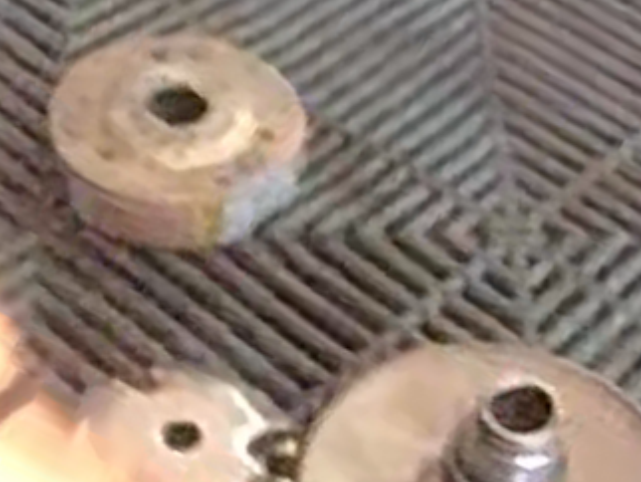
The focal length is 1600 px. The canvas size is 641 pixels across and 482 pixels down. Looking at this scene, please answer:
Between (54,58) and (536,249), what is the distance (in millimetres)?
238

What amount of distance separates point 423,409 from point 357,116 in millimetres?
207

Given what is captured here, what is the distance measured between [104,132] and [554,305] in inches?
7.91

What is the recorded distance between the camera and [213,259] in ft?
2.22

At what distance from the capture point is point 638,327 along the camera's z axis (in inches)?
26.05

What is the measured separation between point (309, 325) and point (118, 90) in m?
0.13

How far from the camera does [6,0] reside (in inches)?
30.72

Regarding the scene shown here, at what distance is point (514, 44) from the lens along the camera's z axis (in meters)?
0.79

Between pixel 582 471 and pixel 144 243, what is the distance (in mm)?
215

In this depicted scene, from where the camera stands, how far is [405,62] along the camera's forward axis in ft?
2.53

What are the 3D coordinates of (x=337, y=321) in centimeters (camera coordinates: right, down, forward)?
(0.7, 3.3, 65.3)

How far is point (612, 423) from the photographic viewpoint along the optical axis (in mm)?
586

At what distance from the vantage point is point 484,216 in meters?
0.70

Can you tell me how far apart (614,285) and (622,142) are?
0.313ft

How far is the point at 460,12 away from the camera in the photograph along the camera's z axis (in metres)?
0.81

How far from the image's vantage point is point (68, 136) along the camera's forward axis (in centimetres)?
67.9

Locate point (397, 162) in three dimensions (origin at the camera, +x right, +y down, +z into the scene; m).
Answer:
(0.035, -0.035, 0.725)

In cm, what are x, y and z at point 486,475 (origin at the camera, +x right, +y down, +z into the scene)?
(5.4, 7.6, 51.7)
